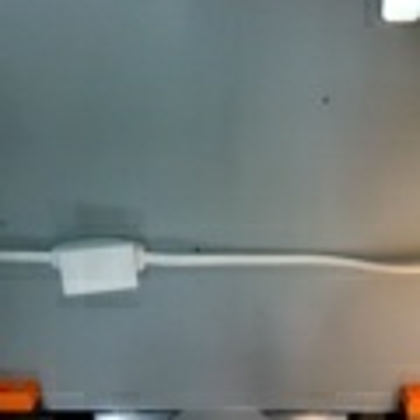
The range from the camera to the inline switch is 12.7 in.
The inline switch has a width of 1.3 in.
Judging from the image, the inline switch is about 2.0 in long.
